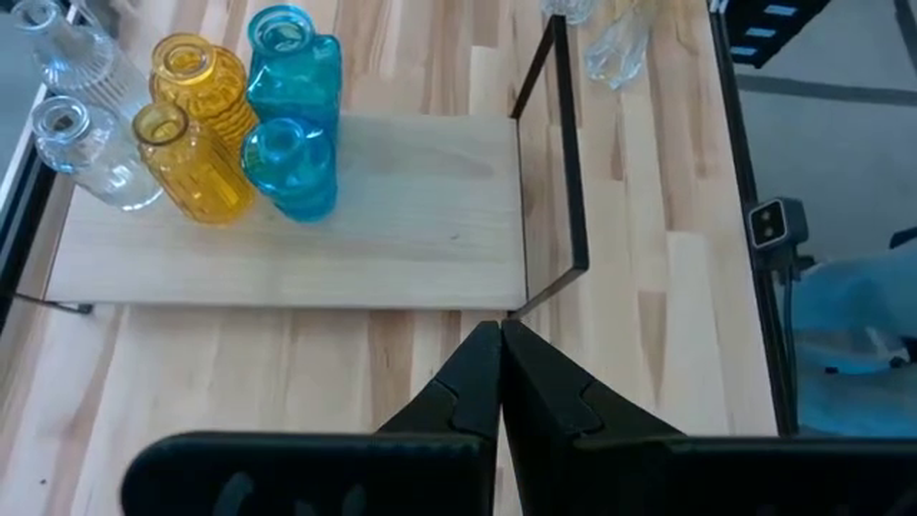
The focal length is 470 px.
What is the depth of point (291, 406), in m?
0.41
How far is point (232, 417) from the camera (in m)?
0.41
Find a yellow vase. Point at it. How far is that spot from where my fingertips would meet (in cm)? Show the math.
Where the fingertips would meet: pixel (504, 343), depth ~ 11.0 cm
Yellow vase: pixel (192, 164), depth ~ 33.4 cm
Ahead = object depth - fingertip depth = 33.4 - 11.0 = 22.4 cm
Right of the fingertips ~ -20.5 cm
Down from the fingertips ~ -9.0 cm
Total distance = sqrt(ahead**2 + right**2 + down**2) = sqrt(22.4**2 + (-20.5)**2 + (-9.0)**2) = 31.7 cm
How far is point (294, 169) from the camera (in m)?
0.34
